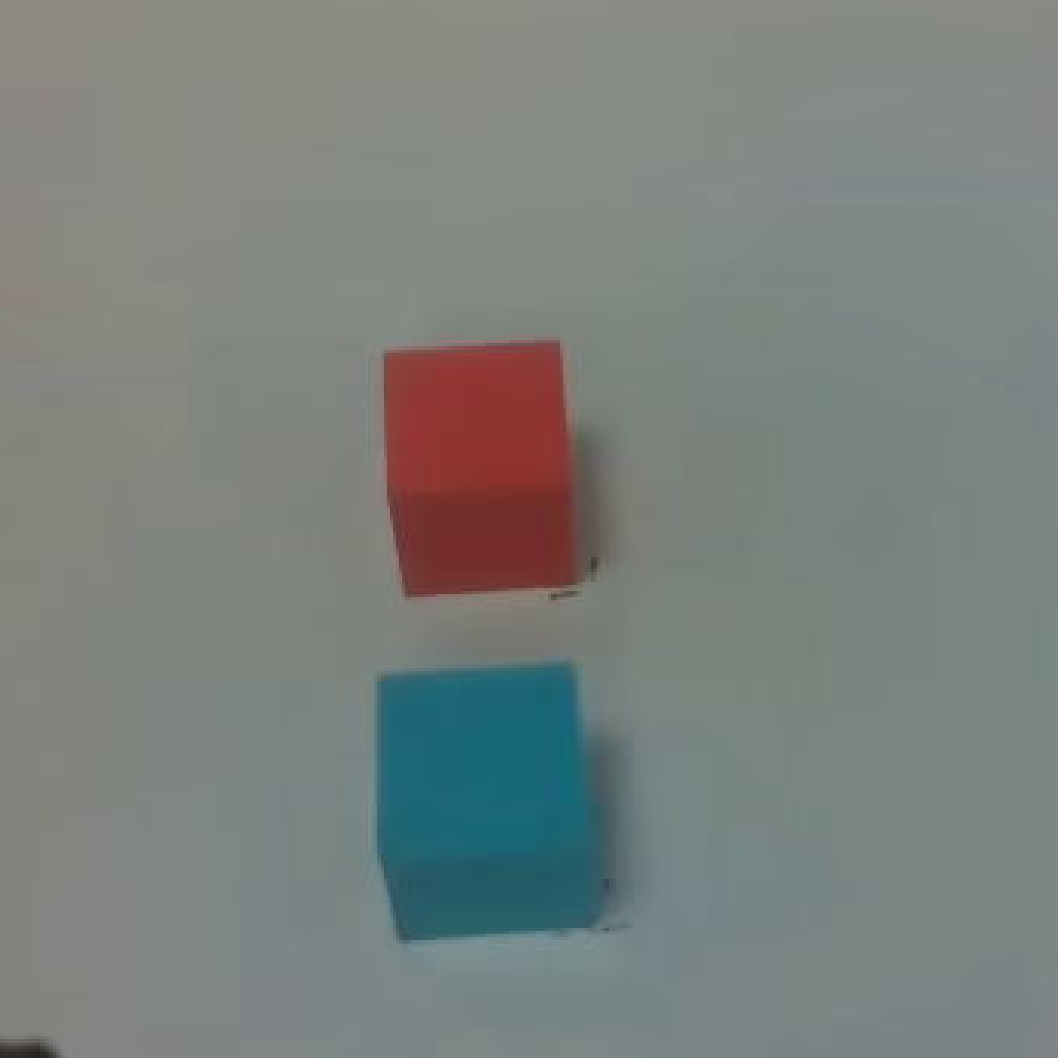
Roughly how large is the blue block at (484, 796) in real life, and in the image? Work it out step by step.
True size ≈ 5.3 cm
Opposite edges: (475, 672), (495, 931)
Apparent size = √((495 − 475)² + (931 − 672)²) = 260 px
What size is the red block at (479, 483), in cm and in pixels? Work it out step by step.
True size ≈ 5.5 cm
Opposite edges: (471, 346), (486, 590)
Apparent size = √((486 − 471)² + (590 − 346)²) = 244 px
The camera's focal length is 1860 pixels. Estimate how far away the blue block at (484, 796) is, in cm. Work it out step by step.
Depth = focal length × true size / apparent size = 1860 × 5.3 / 260 = 37.9 cm
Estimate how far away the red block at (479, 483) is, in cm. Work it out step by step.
Depth = focal length × true size / apparent size = 1860 × 5.5 / 244 = 41.9 cm
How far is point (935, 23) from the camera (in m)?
0.55
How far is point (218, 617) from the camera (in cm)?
42.9
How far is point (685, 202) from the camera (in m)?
0.50
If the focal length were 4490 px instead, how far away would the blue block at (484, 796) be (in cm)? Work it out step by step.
Depth = focal length × true size / apparent size = 4490 × 5.3 / 260 = 91.5 cm
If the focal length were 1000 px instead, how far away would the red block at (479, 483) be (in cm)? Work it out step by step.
Depth = focal length × true size / apparent size = 1000 × 5.5 / 244 = 22.5 cm
